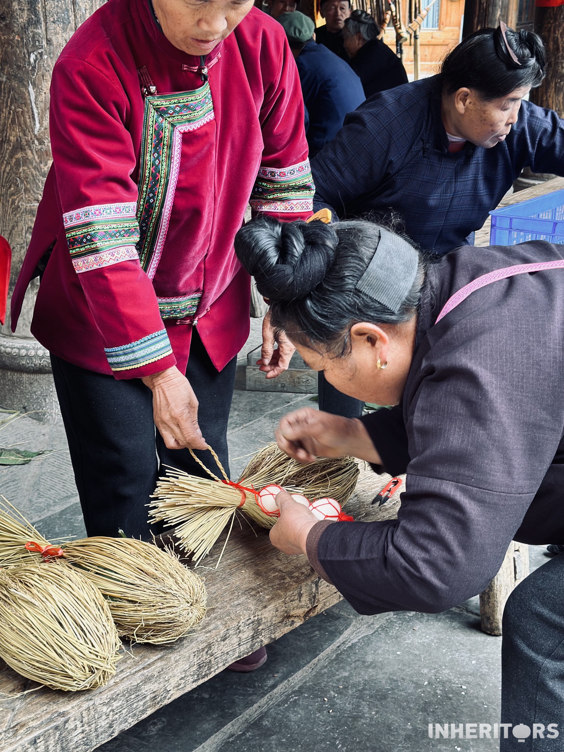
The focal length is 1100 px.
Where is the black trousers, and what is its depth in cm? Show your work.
Pixel: (134, 438)
Endpoints: (78, 492), (236, 359)
Size in pixels = sqrt((236 - 78)^2 + (492 - 359)^2) = 207 px
Physical size ≈ 45.6 cm
Distance = focal length * physical size / size in pixels = 1100 * 45.6 / 207 = 242.3 cm
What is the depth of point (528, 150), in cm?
298.6
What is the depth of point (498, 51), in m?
2.736
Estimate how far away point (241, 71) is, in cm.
231.7
